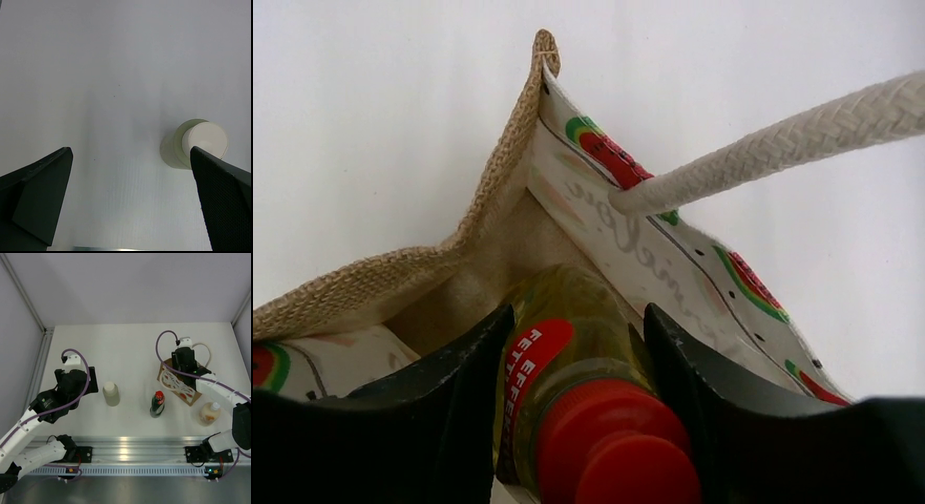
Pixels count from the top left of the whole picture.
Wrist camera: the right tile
Do we move right or left to line up with the bag at (x=410, y=277)?
Answer: Left
fingers to the yellow bottle at (x=569, y=321) how far
Answer: 3.4 centimetres
